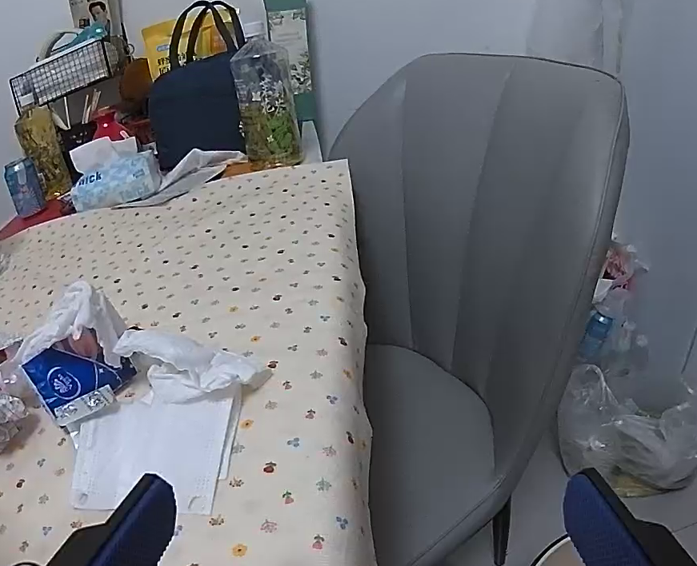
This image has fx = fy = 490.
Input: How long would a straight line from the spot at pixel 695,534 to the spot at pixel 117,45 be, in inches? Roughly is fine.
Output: ~66 inches
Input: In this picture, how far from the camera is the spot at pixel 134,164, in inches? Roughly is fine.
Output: ~28 inches
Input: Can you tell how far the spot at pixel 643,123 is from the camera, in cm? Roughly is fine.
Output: ~94 centimetres
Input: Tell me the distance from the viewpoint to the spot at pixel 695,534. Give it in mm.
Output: ~775 millimetres
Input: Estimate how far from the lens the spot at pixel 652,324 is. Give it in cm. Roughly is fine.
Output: ~105 centimetres
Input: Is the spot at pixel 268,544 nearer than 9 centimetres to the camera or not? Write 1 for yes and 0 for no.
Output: 0
